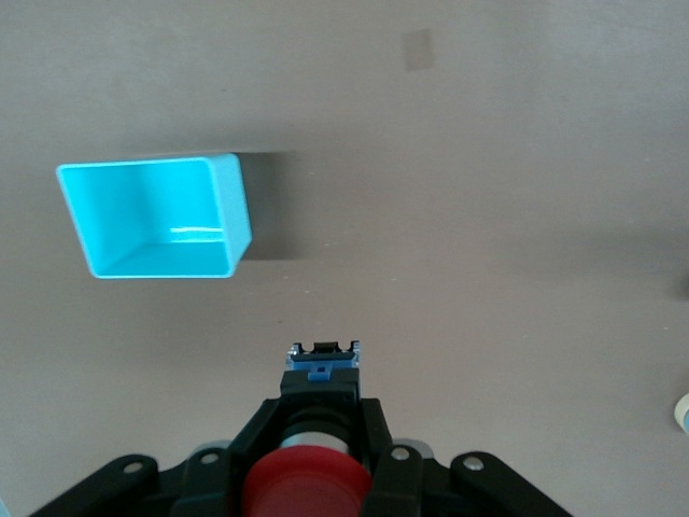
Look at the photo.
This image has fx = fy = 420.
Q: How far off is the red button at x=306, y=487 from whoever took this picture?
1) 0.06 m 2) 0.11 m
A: 2
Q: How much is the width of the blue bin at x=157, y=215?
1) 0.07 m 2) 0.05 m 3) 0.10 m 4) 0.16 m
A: 4
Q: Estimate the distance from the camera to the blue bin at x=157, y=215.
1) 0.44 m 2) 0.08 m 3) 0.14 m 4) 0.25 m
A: 1
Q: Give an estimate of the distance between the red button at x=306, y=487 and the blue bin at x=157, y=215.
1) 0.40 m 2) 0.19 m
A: 1
